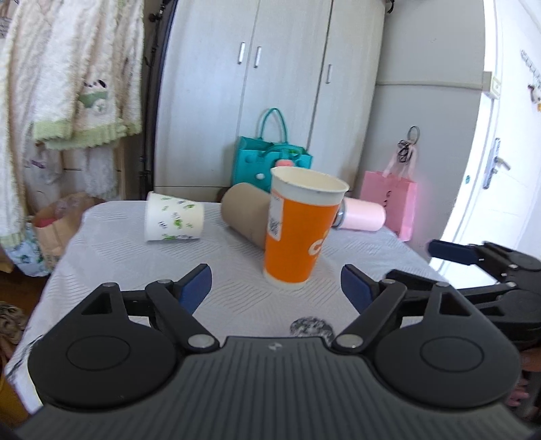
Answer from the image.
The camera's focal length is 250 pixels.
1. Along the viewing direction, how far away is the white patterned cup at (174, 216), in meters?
Roughly 0.318 m
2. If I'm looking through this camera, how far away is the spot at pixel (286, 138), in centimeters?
Roughly 108.6 cm
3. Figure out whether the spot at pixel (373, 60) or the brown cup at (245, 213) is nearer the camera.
The brown cup at (245, 213)
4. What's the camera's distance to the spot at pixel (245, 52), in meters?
Roughly 0.894 m
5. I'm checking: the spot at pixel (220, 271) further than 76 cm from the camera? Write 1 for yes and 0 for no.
0
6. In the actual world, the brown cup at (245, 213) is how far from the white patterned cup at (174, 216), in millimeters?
Roughly 102 mm
